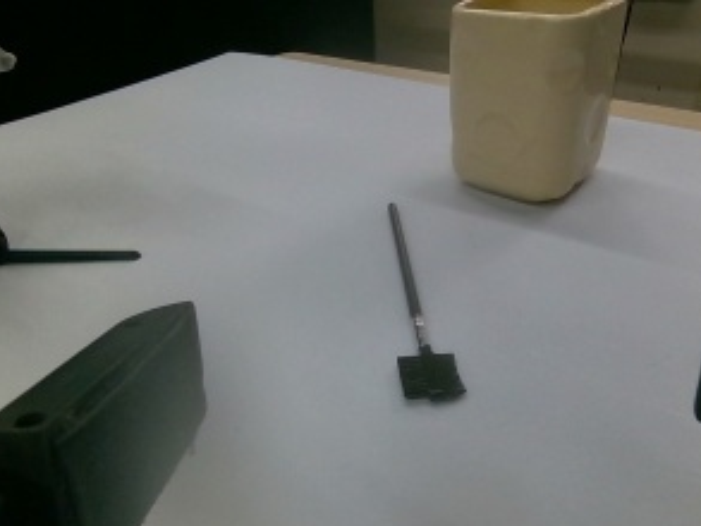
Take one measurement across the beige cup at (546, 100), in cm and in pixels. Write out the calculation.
True size ≈ 9.2 cm
Edge pixels: (453, 100), (608, 100)
Apparent size = 608 − 453 = 155 px
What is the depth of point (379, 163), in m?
0.389
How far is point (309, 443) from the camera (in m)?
0.198
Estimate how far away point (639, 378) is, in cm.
21.2
